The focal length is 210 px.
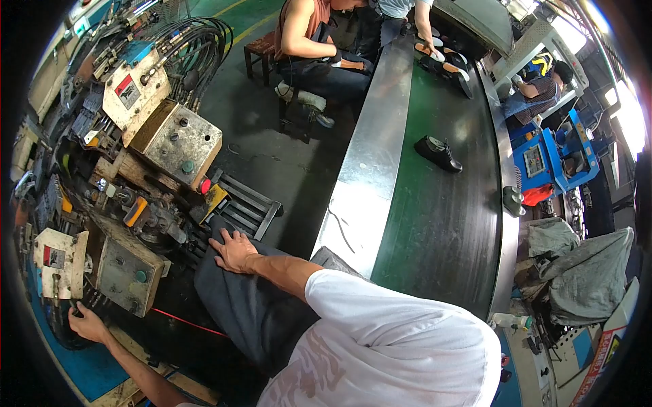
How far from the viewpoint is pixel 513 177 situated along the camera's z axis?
1101mm

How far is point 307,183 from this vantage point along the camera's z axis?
1458mm

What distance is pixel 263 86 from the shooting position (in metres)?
1.683

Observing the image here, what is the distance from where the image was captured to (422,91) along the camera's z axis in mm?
1073

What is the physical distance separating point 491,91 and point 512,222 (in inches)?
54.34

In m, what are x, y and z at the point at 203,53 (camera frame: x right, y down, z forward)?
(-0.507, -0.578, 0.557)

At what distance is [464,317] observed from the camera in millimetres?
155

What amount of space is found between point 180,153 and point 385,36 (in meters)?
1.407

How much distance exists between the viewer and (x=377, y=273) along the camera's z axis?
738mm

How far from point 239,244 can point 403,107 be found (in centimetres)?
96.1

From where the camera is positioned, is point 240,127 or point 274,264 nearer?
point 274,264

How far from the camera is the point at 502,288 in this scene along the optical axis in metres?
0.811

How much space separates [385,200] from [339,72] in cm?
74.2

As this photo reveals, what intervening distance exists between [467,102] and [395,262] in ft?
4.370

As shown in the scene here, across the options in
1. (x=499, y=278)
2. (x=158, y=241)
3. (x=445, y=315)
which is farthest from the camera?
(x=158, y=241)

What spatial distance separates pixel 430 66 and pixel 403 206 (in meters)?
1.128

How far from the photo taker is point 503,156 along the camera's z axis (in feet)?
3.767

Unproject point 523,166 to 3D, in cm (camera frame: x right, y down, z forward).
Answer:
(255.6, -43.4, 187.9)

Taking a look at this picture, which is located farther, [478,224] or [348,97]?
[348,97]

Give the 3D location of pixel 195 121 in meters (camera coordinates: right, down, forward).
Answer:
(-0.499, -0.286, 0.613)

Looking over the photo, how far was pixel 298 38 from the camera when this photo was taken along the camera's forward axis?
630 mm

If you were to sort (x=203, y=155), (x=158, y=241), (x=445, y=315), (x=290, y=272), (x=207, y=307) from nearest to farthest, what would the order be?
(x=445, y=315) < (x=290, y=272) < (x=207, y=307) < (x=203, y=155) < (x=158, y=241)

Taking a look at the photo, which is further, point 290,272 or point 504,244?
point 504,244
